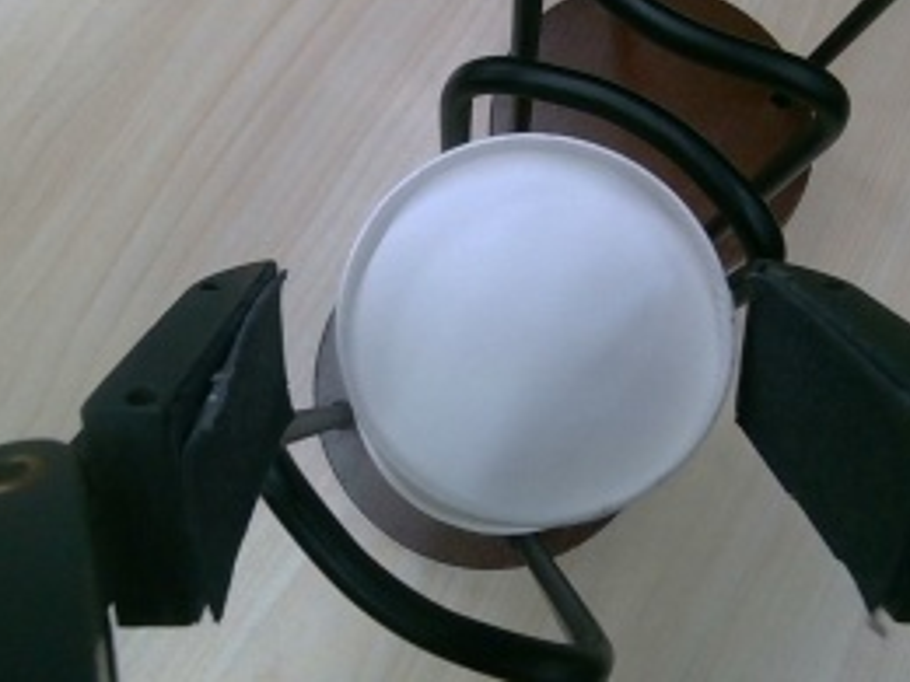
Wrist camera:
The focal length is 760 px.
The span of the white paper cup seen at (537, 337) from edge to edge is 5.1 cm.
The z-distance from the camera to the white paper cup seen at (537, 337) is 11.2 cm.
